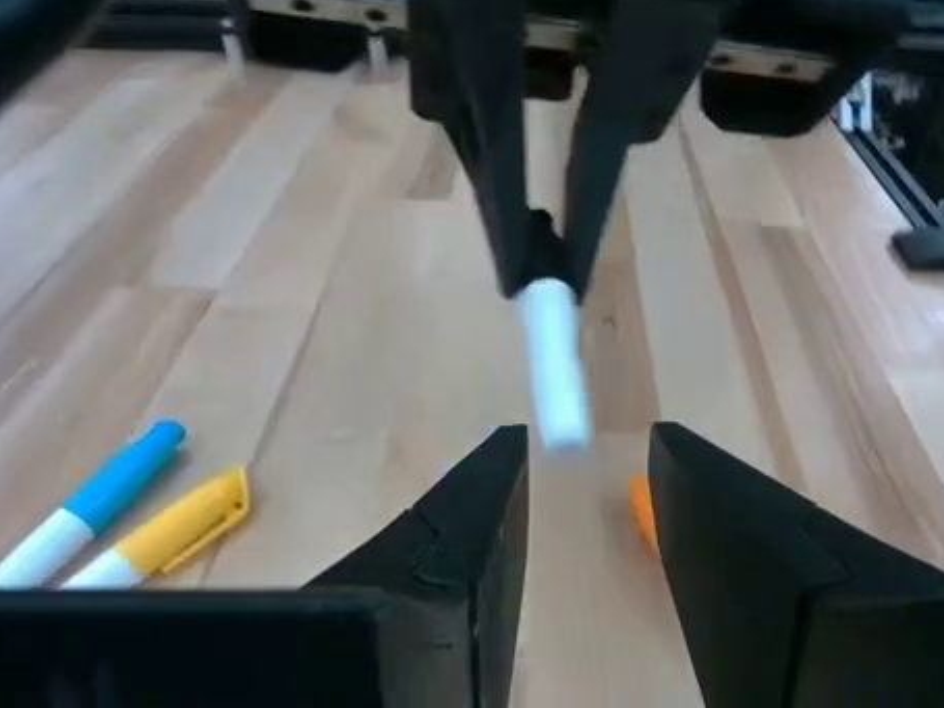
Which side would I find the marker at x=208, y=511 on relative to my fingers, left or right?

left

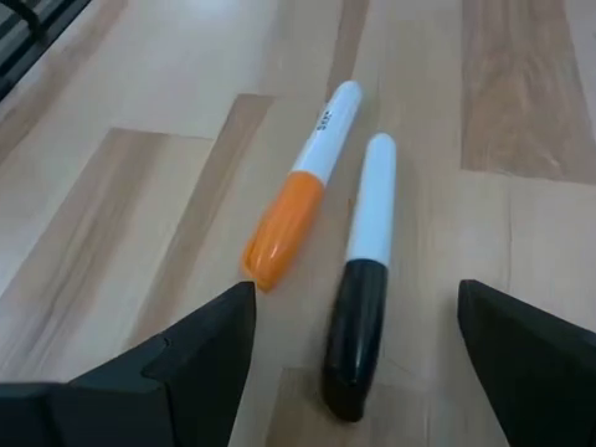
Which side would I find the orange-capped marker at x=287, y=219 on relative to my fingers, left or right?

left

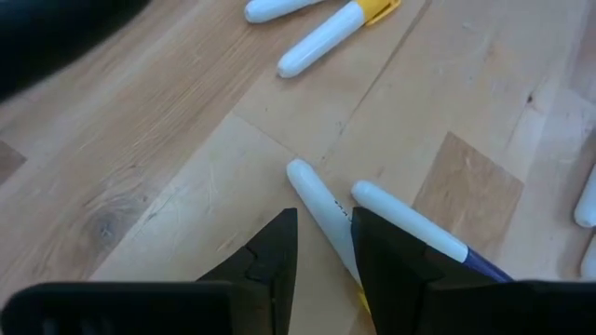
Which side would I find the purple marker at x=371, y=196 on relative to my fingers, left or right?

right

